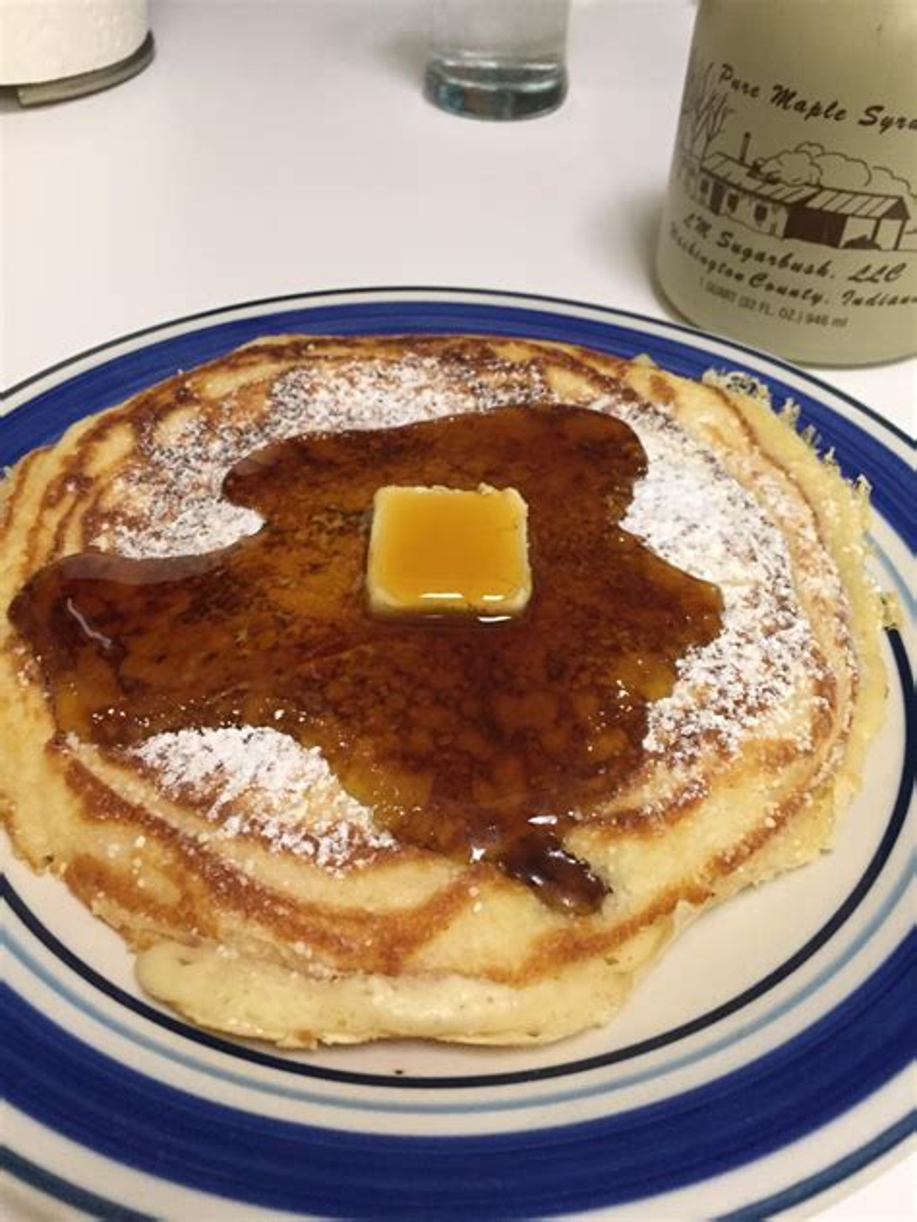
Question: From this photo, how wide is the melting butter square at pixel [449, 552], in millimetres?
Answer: 35 millimetres

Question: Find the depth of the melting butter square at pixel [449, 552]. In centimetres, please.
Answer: 38.3 centimetres

